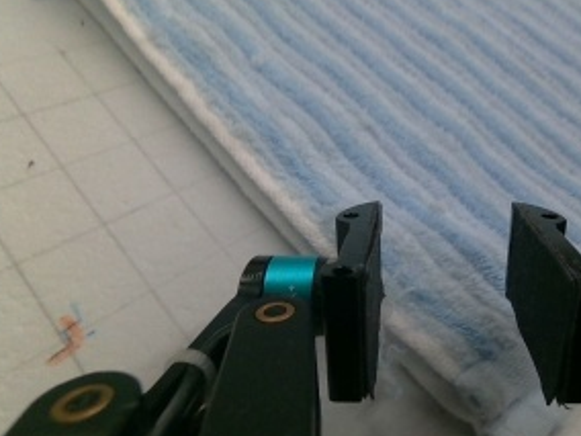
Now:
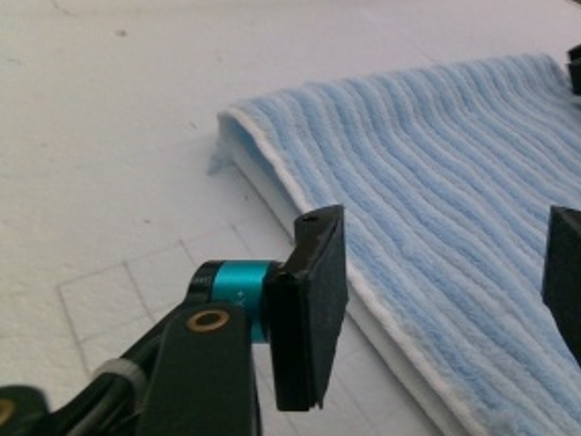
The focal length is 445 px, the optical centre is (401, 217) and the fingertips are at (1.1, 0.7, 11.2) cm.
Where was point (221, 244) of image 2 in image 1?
[44, 70]
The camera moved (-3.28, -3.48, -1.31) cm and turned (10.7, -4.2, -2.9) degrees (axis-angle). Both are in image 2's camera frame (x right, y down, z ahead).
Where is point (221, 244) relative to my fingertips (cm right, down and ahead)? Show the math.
Same point in image 1: (44, 70)
Lens distortion: small
Without the rotation = (44, 70) rotated by (-10.7, 4.2, 2.9) degrees = (114, 148)
Shift in x = 114 − 221 = -107 px
Pixels from centre = 114 − 401 = -287 px
Depth = (focal length × move right − pixels from centre × move ahead) / shift = (445 × (-3.28) − (-287) × (-1.31)) / (-107) = (-1459.6 − 375.97) / (-107) = -1835.57 / (-107) = 17.2 cm
Right of the camera = (x − centre x) × depth / focal length = (221 − 401) × 17.2 / 445 = -7.0 cm
Down from the camera = (y − centre y) × depth / focal length = (244 − 217) × 17.2 / 445 = 1.0 cm
From the fingertips = (right, down, depth) − fingertips = (-7.0, 1.0, 17.2) − (1.1, 0.7, 11.2) = (-8.1, 0.3, 6.0) cm
Between the fingers? no
